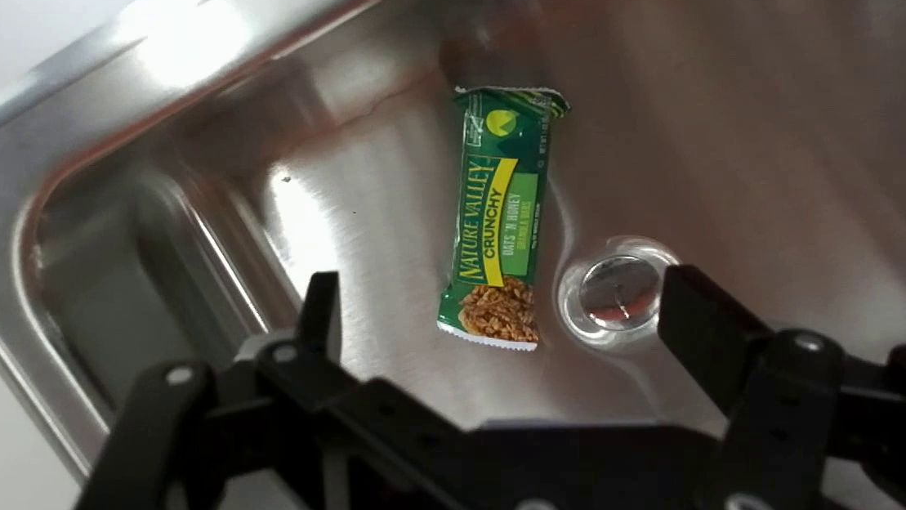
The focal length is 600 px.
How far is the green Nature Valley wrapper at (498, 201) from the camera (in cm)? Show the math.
Physical span ≈ 13.5 cm
Edge pixels: (480, 343), (514, 88)
Apparent span = √((514 - 480)² + (343 - 88)²) = 257 px
Distance = focal length × physical span / apparent span = 600 × 13.5 / 257 = 31.5 cm
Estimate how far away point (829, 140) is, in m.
0.28
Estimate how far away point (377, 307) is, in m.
0.34
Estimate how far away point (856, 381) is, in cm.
10.9
